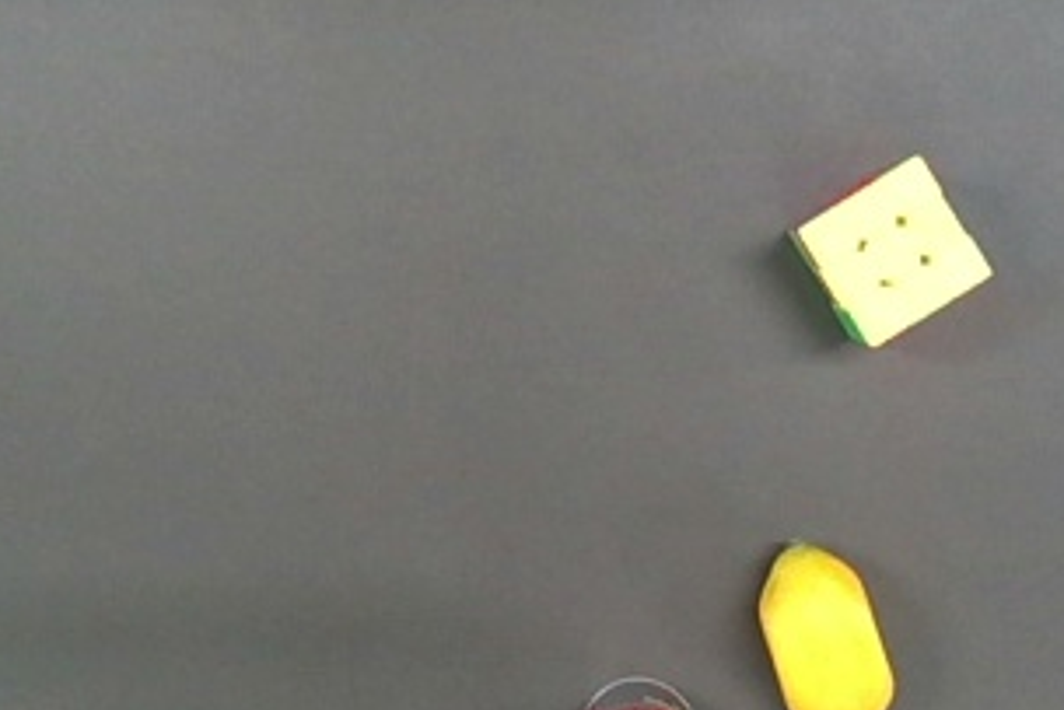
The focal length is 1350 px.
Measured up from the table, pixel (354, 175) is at 0.0 cm.
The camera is 59.6 cm above the table.
